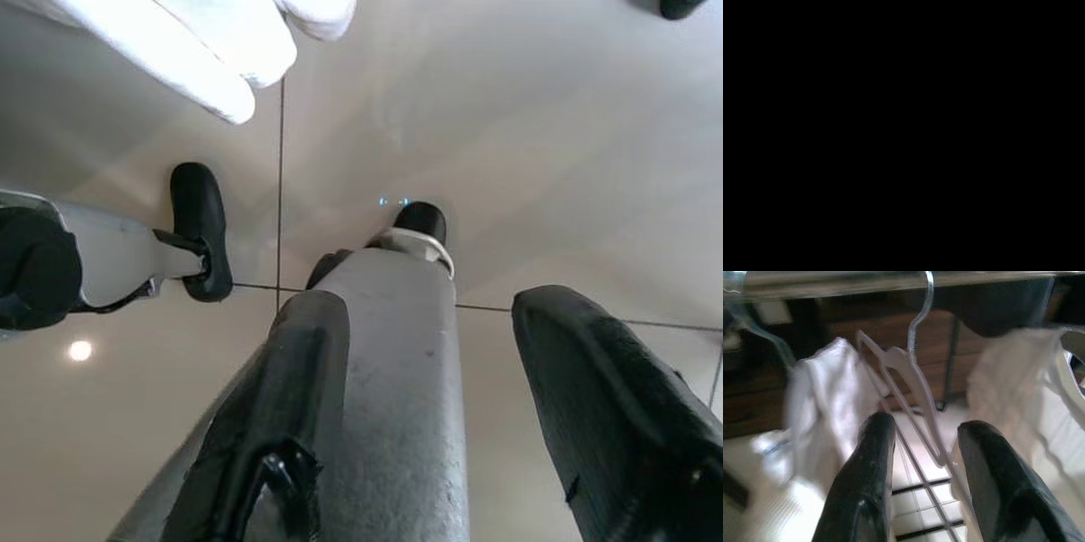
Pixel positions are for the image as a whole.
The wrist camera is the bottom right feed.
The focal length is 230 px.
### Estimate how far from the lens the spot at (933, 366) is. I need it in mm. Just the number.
834

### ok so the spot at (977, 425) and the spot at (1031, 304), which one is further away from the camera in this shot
spot at (1031, 304)

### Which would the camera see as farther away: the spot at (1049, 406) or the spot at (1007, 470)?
spot at (1049, 406)

